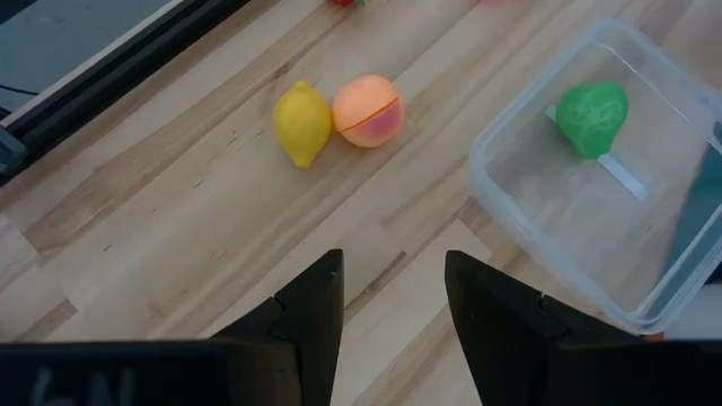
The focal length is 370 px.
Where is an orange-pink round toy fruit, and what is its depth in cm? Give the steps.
Position in the image: (369, 109)
Edge pixels: (337, 132), (398, 92)
Size in the image = sqrt((398 - 337)^2 + (132 - 92)^2) = 73 px
True size: about 5.2 cm
Depth = focal length * true size / size in the image = 370 * 5.2 / 73 = 26.4 cm
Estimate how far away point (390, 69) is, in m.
0.310
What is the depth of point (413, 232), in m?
0.290
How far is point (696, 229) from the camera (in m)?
0.315
